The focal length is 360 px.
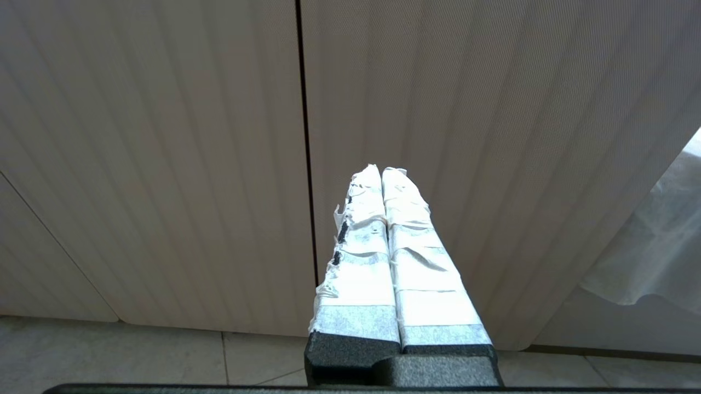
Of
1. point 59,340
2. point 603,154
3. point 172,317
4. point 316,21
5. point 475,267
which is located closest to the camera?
point 316,21

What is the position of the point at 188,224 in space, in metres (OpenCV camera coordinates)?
(-0.230, 0.032, 0.504)

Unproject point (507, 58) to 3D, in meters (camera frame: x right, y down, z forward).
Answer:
(0.147, -0.135, 0.333)

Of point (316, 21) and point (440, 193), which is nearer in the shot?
point (316, 21)

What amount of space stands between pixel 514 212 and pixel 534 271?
14.2 centimetres

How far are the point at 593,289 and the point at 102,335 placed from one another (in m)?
0.941

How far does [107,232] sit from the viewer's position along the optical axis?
0.526 metres

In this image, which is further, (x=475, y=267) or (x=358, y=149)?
(x=475, y=267)

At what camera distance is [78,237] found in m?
0.540

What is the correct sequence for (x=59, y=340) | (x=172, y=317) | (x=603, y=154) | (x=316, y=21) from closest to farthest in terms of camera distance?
1. (x=316, y=21)
2. (x=603, y=154)
3. (x=172, y=317)
4. (x=59, y=340)

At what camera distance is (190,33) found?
0.333 metres

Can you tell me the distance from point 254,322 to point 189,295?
0.419 ft

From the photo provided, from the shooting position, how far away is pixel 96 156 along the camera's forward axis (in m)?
0.435

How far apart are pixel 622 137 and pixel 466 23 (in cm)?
21.9

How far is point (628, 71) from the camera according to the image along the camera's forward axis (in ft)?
1.098

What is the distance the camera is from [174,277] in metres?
0.591

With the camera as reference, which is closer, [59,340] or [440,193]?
[440,193]

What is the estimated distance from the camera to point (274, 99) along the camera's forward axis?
14.66 inches

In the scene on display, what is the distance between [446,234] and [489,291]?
0.162 meters

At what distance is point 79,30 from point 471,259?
1.753ft

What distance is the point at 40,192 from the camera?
0.482m

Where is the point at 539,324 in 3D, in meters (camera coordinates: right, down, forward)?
(0.343, 0.222, 0.645)

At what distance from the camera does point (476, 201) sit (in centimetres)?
44.9
